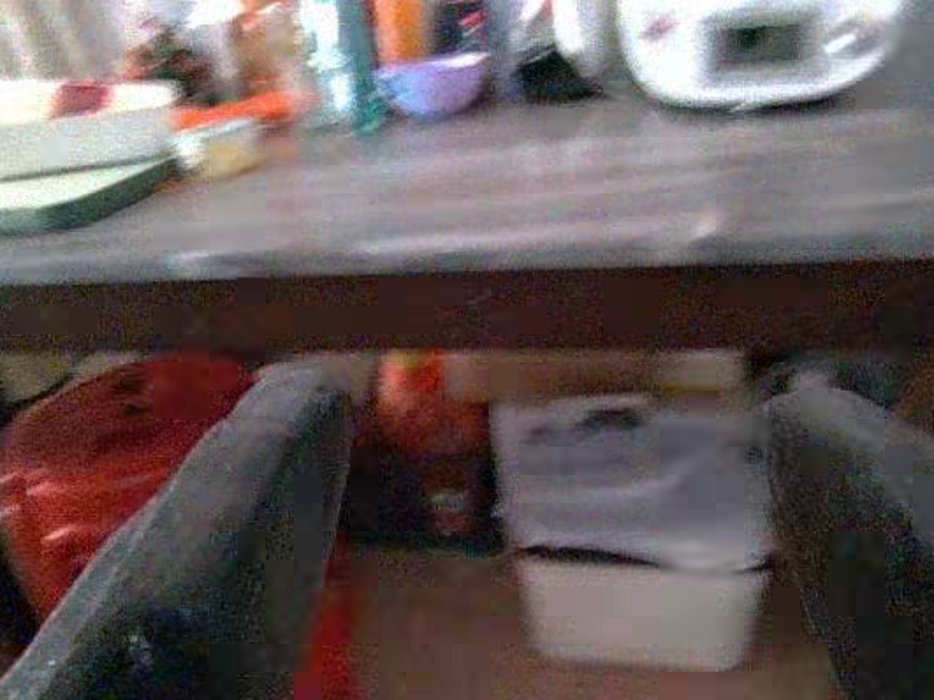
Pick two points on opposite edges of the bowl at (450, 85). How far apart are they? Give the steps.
Actual size ≈ 12.6 cm
Edges: (386, 95), (485, 80)
Size in pixels = √((485 − 386)² + (95 − 80)²) = 100 px
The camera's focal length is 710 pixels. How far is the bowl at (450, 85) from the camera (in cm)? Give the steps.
Distance = focal length × actual size ÷ size in pixels = 710 × 12.6 ÷ 100 = 89.5 cm
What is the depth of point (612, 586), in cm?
90.1
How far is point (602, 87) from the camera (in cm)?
93.1
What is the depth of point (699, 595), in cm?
87.8
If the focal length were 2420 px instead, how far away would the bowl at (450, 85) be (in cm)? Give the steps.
Distance = focal length × actual size ÷ size in pixels = 2420 × 12.6 ÷ 100 = 304.9 cm
